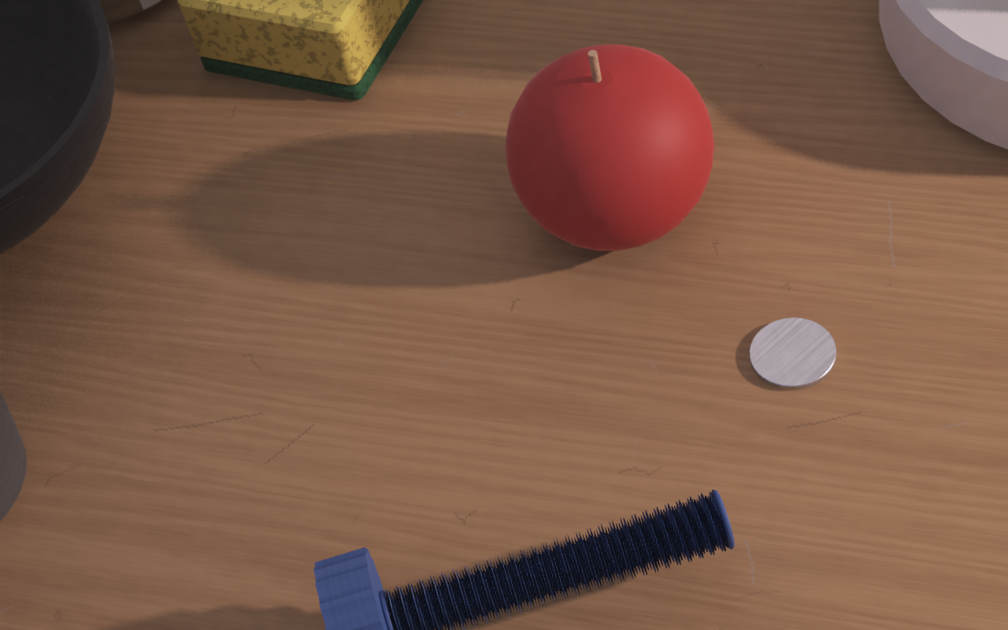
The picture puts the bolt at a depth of 46.7 centimetres.
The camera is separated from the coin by 52.2 centimetres.
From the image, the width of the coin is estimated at 2.4 centimetres.
